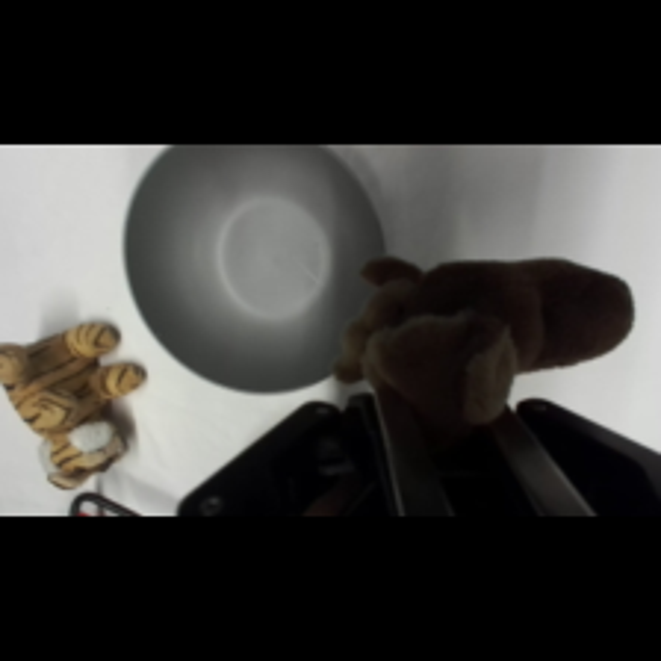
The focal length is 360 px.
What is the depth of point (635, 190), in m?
0.247
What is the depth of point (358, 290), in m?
0.263
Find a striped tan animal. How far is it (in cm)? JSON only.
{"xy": [66, 396], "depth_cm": 27.6}
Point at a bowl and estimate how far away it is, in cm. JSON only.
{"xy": [255, 267], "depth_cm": 28.8}
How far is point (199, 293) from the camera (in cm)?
28.4
